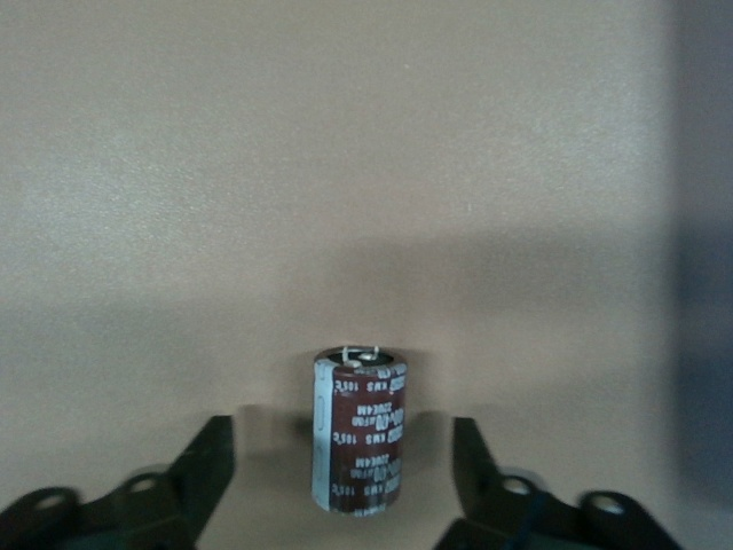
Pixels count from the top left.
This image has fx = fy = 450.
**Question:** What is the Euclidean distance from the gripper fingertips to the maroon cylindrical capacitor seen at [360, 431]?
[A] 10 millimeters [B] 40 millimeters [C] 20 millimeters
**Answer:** [B] 40 millimeters

